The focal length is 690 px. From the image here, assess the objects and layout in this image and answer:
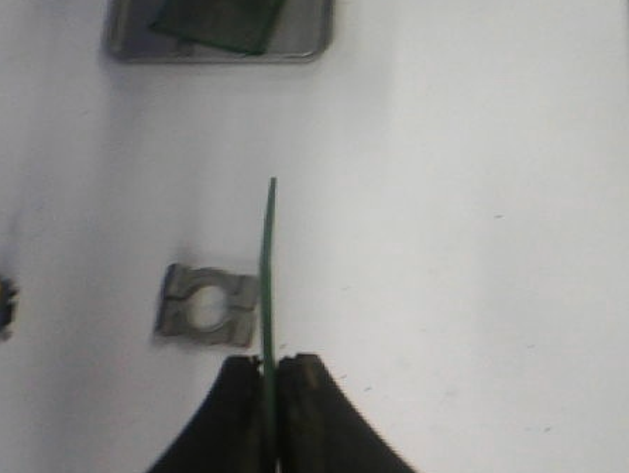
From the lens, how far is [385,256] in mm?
384

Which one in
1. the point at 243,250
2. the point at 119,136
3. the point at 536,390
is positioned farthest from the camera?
the point at 119,136

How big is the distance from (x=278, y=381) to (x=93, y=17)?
40.4 centimetres

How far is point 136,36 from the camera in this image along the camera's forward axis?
1.432 feet

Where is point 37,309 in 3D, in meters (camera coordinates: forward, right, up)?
(0.380, -0.155, -0.041)

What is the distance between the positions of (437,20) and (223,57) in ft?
0.438

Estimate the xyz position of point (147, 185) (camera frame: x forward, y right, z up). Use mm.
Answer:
(404, -99, 30)

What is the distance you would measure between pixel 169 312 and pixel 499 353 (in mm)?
174

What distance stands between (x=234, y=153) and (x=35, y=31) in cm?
16.2

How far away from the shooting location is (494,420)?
1.157ft

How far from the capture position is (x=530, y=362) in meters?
0.362

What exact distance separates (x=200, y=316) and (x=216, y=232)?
0.167 feet

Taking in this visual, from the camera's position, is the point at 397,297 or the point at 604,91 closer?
the point at 397,297

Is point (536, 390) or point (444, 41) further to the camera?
point (444, 41)

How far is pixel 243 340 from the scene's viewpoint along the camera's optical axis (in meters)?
0.358

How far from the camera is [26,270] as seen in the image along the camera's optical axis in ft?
1.273

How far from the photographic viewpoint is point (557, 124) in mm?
406

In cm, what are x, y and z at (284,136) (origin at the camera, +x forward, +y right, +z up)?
(41.2, -1.8, 6.0)

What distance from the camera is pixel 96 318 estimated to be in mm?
377

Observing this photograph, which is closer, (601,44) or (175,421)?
(175,421)

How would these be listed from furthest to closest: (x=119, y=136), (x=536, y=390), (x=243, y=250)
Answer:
1. (x=119, y=136)
2. (x=243, y=250)
3. (x=536, y=390)

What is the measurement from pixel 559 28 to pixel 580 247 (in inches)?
5.44

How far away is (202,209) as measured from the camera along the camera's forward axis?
39.8cm
